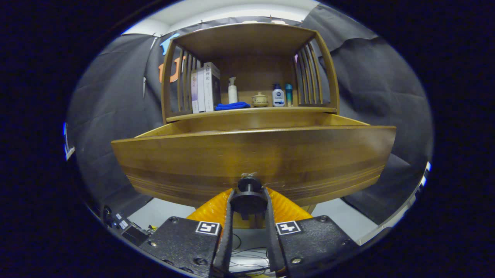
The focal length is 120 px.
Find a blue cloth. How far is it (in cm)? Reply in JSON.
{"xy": [241, 104], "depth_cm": 49.9}
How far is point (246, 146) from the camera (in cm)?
13.0
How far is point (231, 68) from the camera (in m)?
0.565
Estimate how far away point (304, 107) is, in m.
0.313
